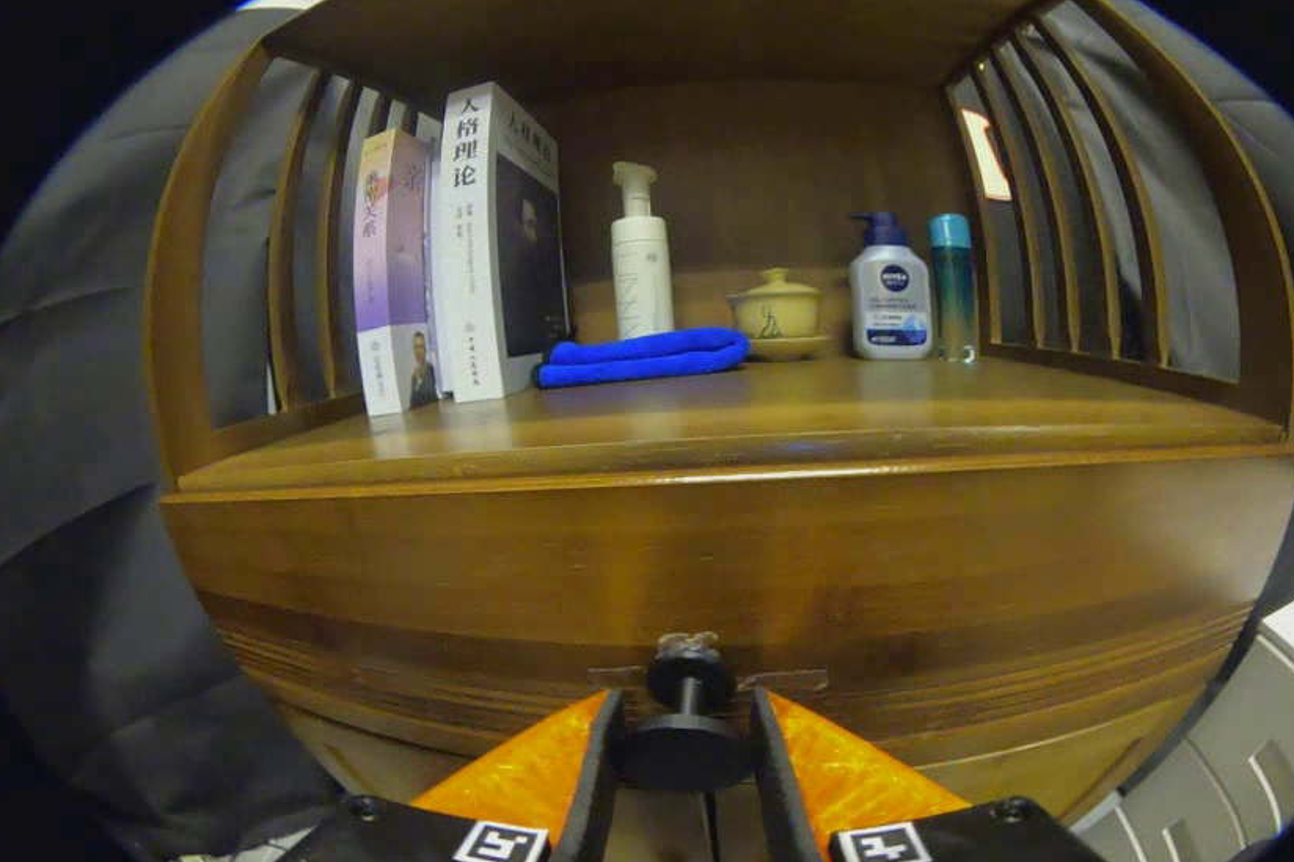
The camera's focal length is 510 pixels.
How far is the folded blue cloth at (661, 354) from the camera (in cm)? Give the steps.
Physical size ≈ 13.2 cm
Edge pixels: (540, 367), (748, 346)
Apparent size = sqrt((748 - 540)^2 + (367 - 346)^2) = 209 px
Distance from the camera = focal length * physical size / apparent size = 510 * 13.2 / 209 = 32.2 cm
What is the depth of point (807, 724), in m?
0.116
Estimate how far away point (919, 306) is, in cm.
34.5
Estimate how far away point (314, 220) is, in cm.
23.3
